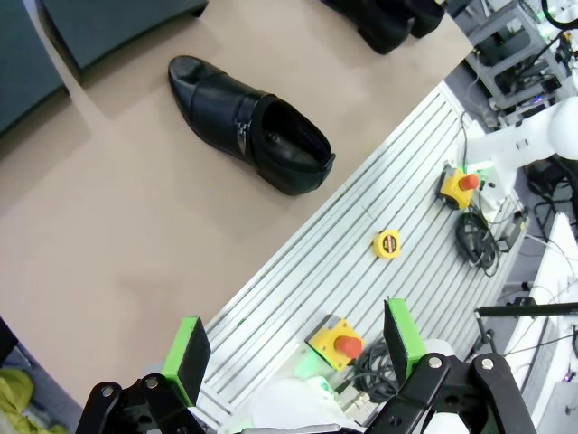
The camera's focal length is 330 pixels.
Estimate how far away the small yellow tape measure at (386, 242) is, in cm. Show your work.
True span ≈ 5.7 cm
Edges: (386, 231), (386, 258)
Apparent span = 258 − 231 = 27 px
Depth = focal length × true span ÷ apparent span = 330 × 5.7 ÷ 27 = 69.7 cm
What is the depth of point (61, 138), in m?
0.362
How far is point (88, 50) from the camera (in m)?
0.327
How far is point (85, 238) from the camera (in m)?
0.362
